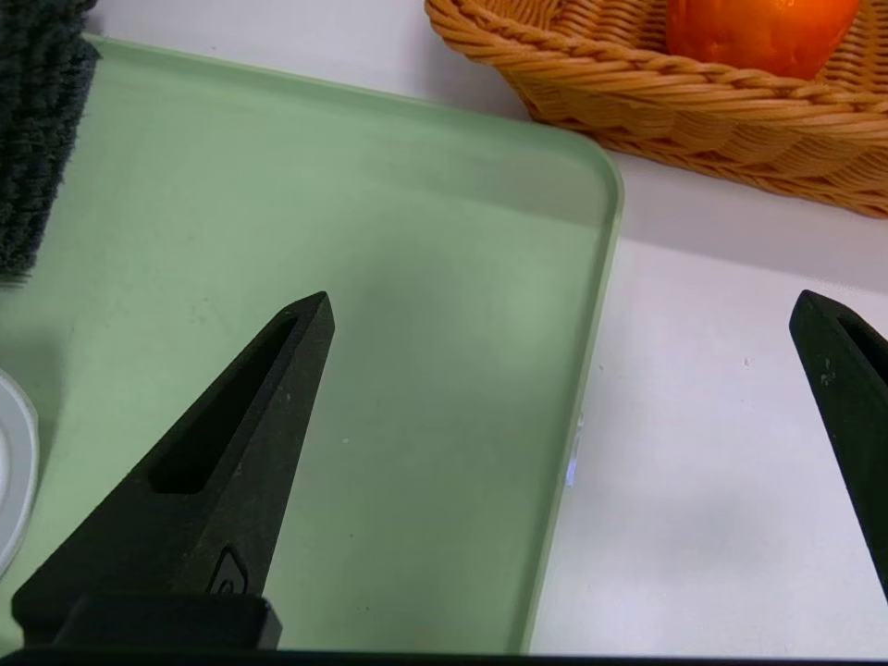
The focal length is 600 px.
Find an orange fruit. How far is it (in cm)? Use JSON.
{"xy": [776, 35], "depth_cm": 22.8}
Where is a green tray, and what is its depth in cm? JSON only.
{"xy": [266, 188], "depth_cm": 28.2}
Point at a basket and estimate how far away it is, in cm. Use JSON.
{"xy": [883, 140], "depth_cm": 19.6}
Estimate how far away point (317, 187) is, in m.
0.282
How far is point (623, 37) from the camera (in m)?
0.302
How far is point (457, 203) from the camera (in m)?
0.279
